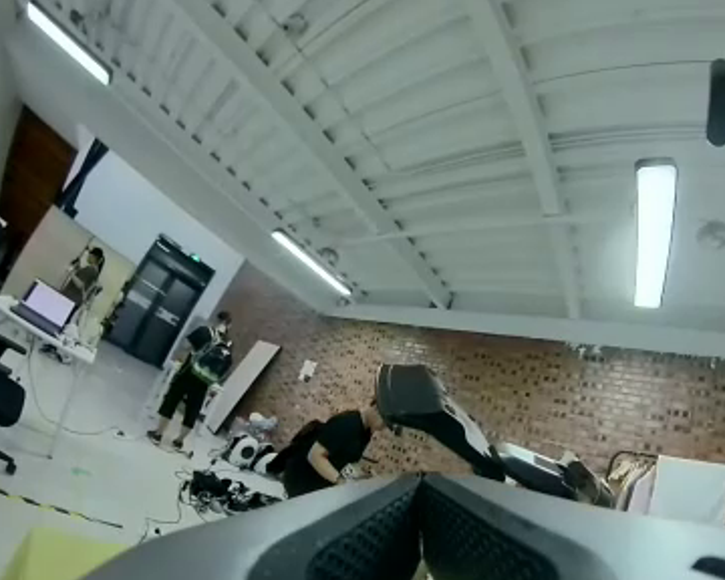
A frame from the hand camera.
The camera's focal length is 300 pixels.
Seen from the camera, of the surface at (446, 222) and the surface at (333, 359) the further one is the surface at (333, 359).
Seen from the camera, of the surface at (327, 206) and the surface at (560, 244) the further one is the surface at (327, 206).
Seen from the camera, of the surface at (274, 379) and the surface at (204, 494) the further one is the surface at (274, 379).
The surface at (220, 425) has a depth from the camera of 4.4m.
